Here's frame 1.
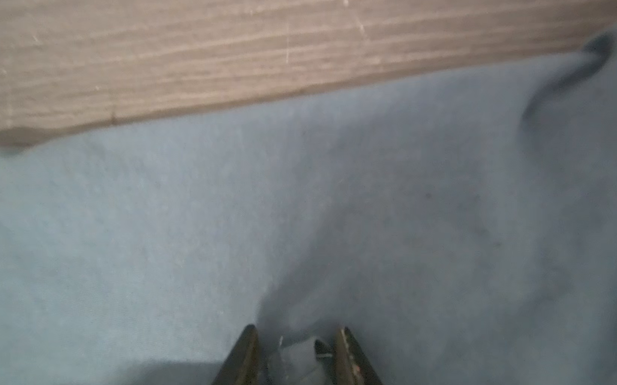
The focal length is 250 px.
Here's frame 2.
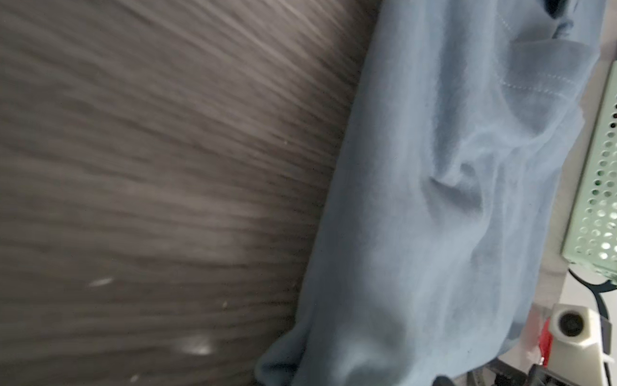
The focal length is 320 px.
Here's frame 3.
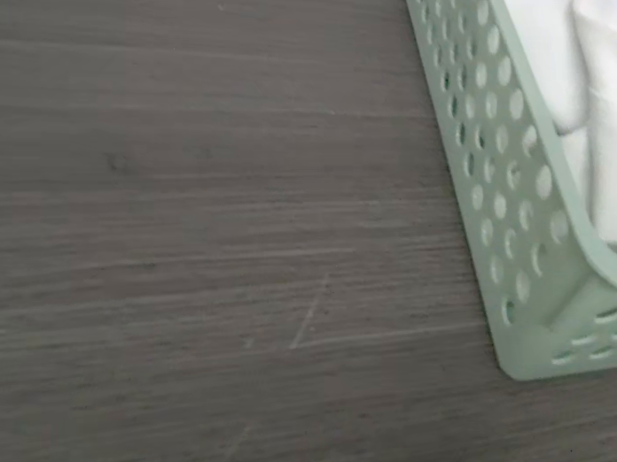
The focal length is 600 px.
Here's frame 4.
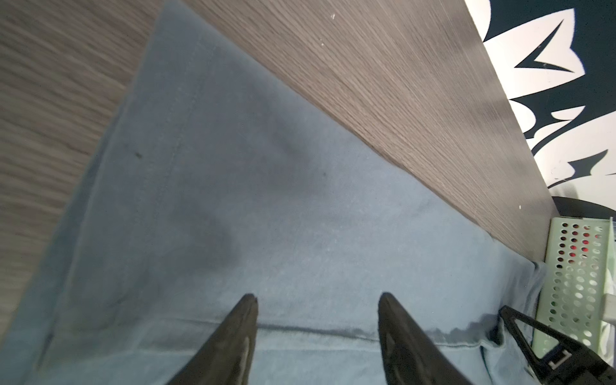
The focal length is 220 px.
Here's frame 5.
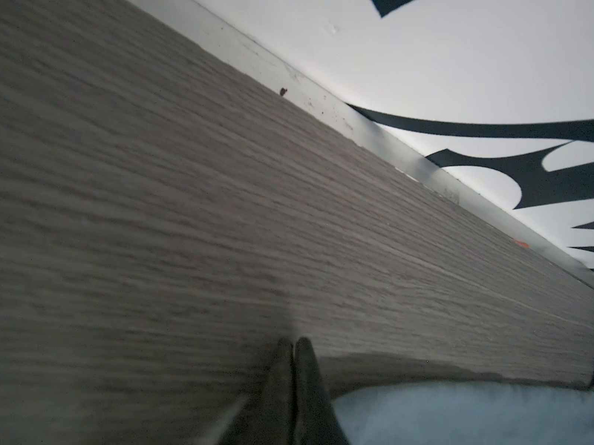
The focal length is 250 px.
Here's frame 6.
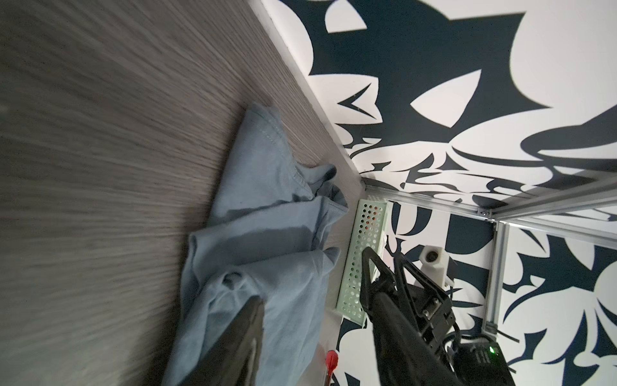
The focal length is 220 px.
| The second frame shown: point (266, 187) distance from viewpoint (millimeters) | 82 |
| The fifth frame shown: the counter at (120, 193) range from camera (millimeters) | 78 |
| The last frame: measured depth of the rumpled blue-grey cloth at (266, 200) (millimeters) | 189 |
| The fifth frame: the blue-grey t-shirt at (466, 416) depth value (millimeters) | 147 |
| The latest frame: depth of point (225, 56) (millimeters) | 132 |
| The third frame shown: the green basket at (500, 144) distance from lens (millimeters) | 190 |
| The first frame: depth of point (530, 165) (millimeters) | 88 |
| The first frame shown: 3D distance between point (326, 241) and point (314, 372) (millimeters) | 45 |
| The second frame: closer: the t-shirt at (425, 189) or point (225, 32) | point (225, 32) |
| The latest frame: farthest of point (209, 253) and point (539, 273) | point (539, 273) |
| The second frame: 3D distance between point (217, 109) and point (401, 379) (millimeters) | 95 |
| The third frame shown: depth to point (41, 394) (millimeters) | 193 |
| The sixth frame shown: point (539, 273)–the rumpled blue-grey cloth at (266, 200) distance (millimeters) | 915 |
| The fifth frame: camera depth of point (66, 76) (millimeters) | 73 |
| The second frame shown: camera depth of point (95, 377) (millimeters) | 64 |
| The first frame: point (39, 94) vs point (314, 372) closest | point (314, 372) |
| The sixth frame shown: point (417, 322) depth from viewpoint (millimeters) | 242 |
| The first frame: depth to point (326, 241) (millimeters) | 96 |
